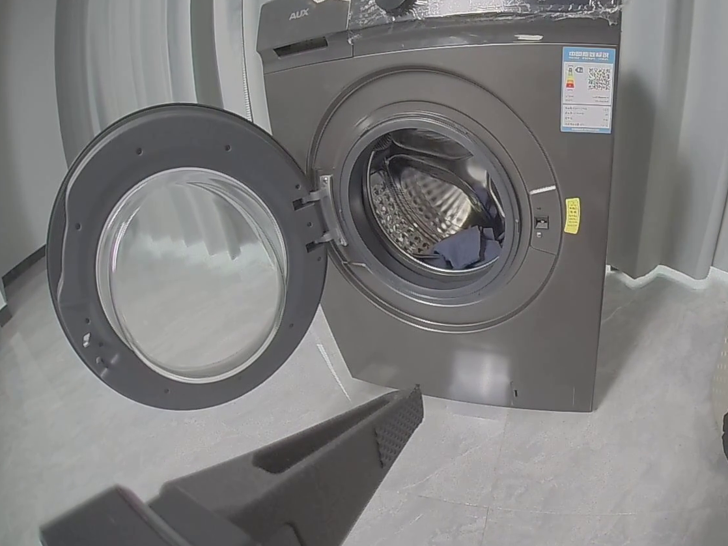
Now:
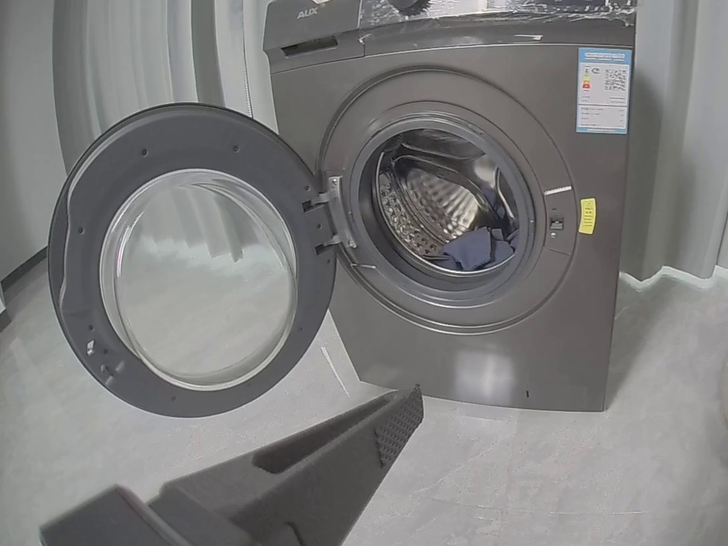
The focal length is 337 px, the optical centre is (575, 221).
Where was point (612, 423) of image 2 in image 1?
[601, 423]
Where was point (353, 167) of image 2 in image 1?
[342, 166]
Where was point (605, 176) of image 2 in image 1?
[591, 175]
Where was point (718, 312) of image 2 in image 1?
[712, 313]
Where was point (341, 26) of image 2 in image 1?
[331, 27]
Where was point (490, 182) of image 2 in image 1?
[482, 181]
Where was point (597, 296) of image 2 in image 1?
[583, 296]
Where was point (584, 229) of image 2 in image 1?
[569, 228]
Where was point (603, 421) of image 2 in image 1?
[592, 422]
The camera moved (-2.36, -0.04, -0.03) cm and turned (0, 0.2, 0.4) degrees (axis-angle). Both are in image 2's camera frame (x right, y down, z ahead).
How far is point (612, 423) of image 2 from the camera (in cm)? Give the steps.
In image 1: (601, 423)
Lens distortion: too large to triangulate
Depth by eye ≈ 66.9 cm
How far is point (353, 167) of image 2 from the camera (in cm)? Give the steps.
In image 1: (342, 166)
Lens distortion: too large to triangulate
Depth by eye ≈ 48.0 cm
